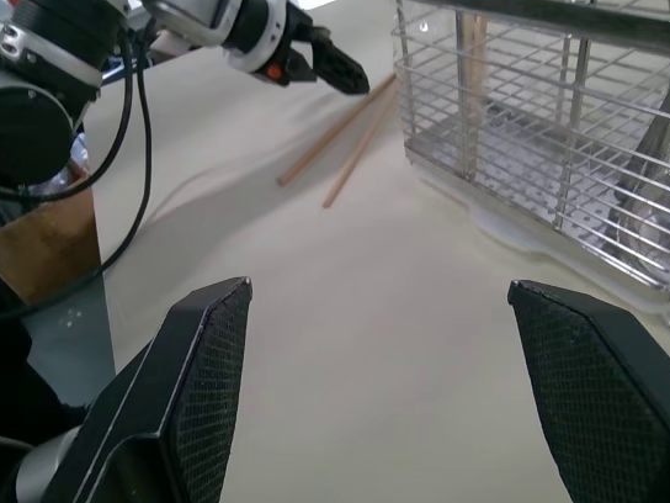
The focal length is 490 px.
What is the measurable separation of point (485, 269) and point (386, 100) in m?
0.25

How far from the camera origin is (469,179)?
0.32 meters

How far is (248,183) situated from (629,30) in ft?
0.99

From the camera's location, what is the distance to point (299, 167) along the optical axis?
1.385ft

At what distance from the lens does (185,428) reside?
0.197ft

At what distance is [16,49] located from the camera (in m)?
0.27

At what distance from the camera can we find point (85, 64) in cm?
29.3

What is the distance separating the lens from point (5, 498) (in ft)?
1.13

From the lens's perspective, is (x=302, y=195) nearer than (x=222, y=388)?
No

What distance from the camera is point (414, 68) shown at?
0.32 metres

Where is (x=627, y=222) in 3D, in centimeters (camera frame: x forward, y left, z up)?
(25.3, -14.8, 1.5)

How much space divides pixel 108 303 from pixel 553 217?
29.8cm

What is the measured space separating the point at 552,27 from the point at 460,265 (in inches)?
5.54

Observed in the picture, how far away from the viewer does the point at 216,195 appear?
0.41 m

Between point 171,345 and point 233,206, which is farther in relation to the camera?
point 233,206

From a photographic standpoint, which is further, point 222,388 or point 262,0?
point 262,0

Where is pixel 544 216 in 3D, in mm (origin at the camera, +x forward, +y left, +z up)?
(281, -118, 20)
